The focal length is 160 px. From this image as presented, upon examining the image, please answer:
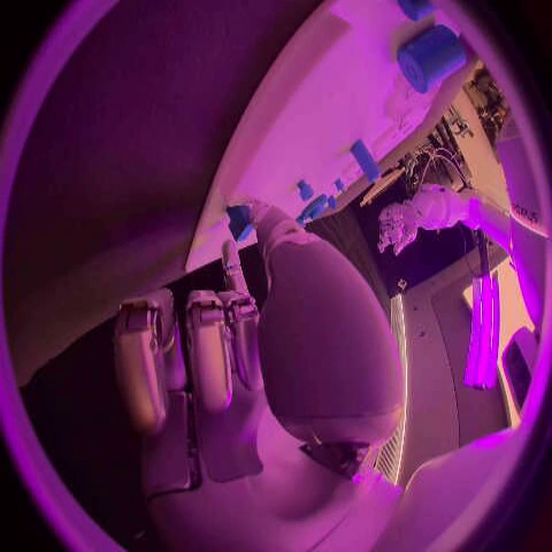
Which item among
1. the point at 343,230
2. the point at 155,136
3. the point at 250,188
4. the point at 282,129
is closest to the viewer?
the point at 155,136

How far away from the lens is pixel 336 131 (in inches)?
3.61

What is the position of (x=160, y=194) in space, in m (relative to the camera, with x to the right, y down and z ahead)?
(-0.068, -0.040, 0.076)

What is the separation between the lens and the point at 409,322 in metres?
1.742

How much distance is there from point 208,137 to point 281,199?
9.0cm

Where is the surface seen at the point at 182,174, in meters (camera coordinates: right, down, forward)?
(-0.053, -0.048, 0.076)

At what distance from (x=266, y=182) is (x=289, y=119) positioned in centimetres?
4.4

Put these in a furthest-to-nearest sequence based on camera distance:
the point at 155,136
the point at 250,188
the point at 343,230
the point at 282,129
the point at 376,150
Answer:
the point at 343,230
the point at 376,150
the point at 250,188
the point at 282,129
the point at 155,136

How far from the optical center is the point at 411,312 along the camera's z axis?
6.054 ft

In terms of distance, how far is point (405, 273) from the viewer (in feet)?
7.268

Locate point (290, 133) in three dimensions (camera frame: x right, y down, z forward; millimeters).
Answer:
(10, -64, 74)

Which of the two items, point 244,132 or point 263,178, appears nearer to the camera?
point 244,132

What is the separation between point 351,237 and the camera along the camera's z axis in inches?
71.95

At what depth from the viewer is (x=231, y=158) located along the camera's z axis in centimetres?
8.2

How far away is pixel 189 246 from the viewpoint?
0.480ft

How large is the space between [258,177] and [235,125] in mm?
31

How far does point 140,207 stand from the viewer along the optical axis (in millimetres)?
71

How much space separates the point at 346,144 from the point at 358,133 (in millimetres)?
15

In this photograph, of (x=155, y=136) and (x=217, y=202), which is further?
(x=217, y=202)

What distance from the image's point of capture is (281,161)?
93 mm

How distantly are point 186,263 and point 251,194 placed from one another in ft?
0.357

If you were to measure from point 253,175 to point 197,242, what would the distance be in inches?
3.34
